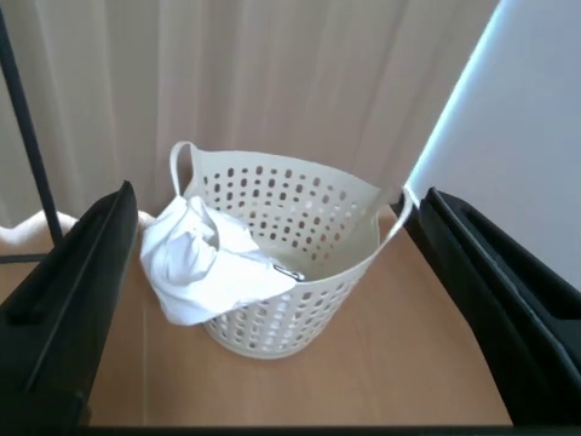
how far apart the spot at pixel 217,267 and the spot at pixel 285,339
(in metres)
Around 0.27 m.
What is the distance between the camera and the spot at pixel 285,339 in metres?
About 0.79 m.
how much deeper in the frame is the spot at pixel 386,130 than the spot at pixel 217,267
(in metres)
It's 0.55 m deeper.
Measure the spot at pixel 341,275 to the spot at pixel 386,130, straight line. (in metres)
Estimated: 0.64 m.
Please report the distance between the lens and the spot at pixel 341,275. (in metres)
The spot at pixel 341,275 sits about 0.66 m away.
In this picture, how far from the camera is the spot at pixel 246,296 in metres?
About 0.59 m from the camera.
